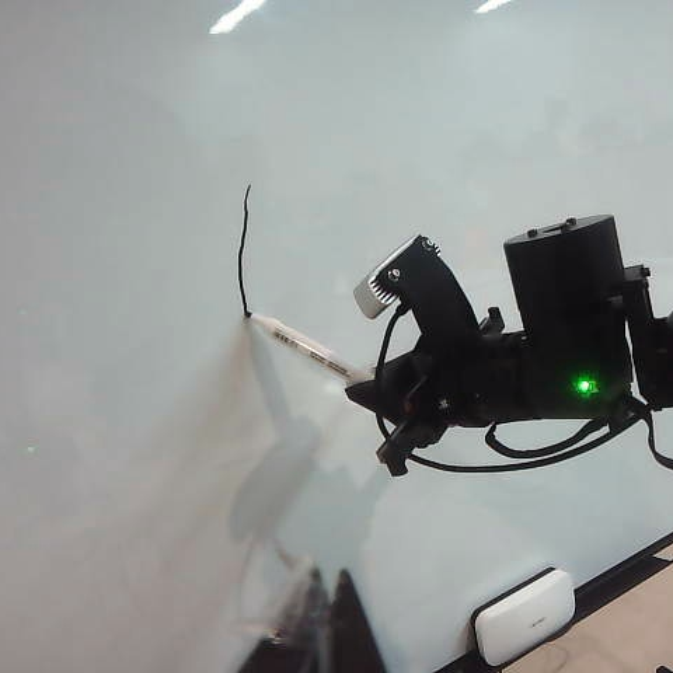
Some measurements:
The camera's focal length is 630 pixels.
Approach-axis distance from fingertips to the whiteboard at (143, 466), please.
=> Still 12.7 inches.
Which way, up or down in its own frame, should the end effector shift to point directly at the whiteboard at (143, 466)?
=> It's down in the gripper's frame.
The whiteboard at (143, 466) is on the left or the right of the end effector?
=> Left, no doubt.
